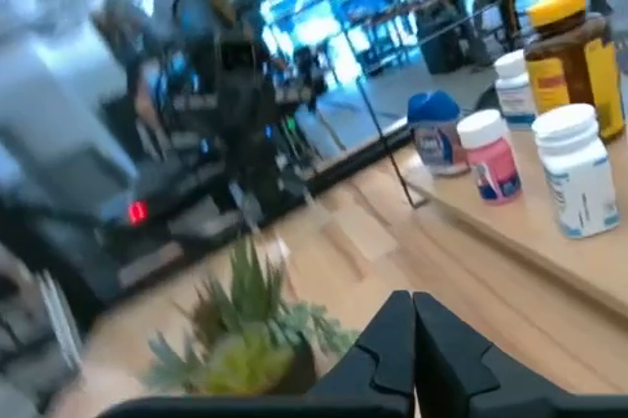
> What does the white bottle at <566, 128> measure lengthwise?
Approximately 3.6 in
